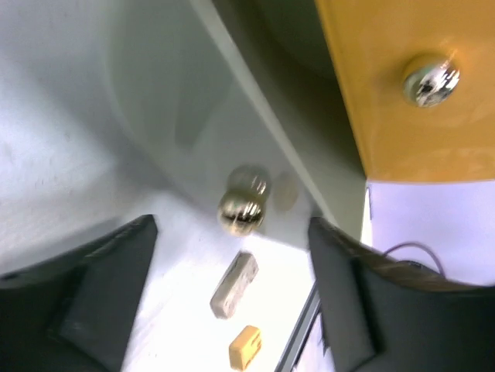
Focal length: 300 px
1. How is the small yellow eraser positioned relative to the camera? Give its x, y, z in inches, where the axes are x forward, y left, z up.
9.8, -0.1, -5.1
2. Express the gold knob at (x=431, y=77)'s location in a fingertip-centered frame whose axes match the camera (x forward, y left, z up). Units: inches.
-0.8, -3.4, 2.5
